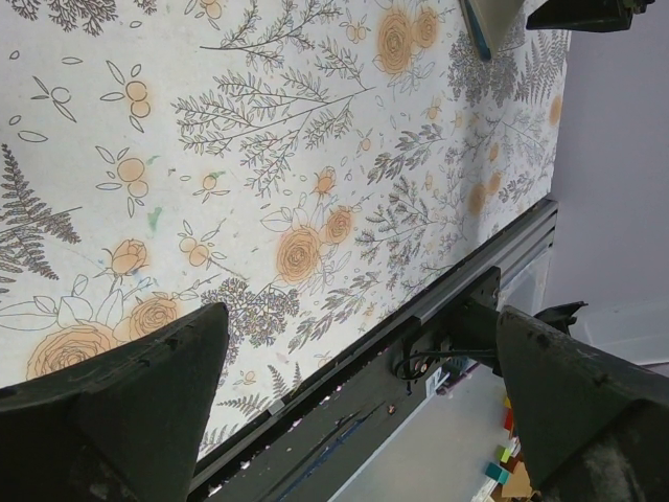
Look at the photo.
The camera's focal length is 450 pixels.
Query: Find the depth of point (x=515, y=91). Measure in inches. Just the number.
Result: 19.4
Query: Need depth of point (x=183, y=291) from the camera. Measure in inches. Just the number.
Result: 10.3
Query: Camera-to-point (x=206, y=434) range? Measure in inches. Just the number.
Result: 11.9
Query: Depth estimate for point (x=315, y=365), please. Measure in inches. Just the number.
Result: 14.4
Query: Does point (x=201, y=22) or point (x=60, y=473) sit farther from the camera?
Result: point (x=201, y=22)
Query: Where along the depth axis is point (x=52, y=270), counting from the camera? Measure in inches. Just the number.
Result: 8.3
